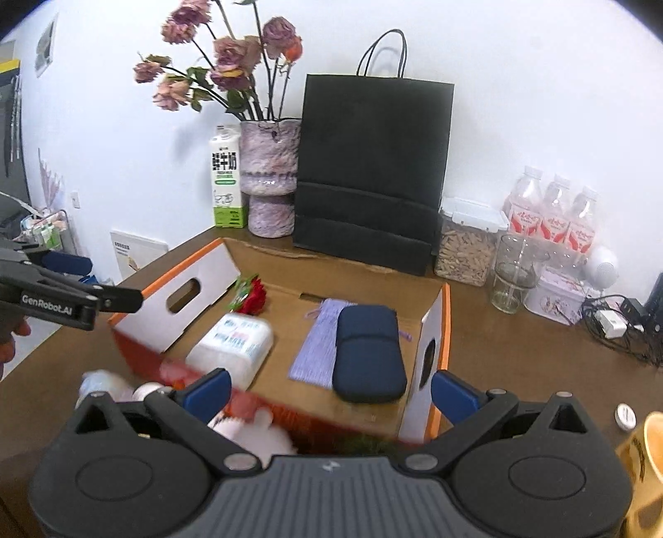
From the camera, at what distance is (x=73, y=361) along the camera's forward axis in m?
0.302

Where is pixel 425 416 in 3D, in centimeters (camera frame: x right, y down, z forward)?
(7.3, 9.3, 22.4)

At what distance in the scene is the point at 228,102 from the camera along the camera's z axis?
0.472 m

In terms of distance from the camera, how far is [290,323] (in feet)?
1.309

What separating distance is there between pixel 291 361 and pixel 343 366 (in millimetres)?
72

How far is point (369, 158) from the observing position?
1.517 feet

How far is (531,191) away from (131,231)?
1.281m

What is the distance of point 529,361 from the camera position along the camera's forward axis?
0.353m

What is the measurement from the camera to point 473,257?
1.569ft

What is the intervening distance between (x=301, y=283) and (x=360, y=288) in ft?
0.283

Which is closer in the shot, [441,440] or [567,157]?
[441,440]

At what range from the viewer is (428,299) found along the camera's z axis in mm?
387

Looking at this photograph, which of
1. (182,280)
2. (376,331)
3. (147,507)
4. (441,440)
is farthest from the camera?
(182,280)

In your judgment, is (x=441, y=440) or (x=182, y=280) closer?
(x=441, y=440)

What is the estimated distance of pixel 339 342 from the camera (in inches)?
13.15

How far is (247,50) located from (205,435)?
515 mm

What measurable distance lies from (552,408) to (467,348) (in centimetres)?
32.8

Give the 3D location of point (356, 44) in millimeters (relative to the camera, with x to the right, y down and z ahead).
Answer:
(46, -488, 440)

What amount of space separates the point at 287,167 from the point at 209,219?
1.262 feet

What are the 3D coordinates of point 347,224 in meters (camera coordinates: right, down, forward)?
(0.024, -0.132, 0.534)

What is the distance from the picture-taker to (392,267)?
536 mm

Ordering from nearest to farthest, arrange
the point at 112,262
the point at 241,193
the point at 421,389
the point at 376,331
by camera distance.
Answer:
the point at 421,389 → the point at 376,331 → the point at 241,193 → the point at 112,262
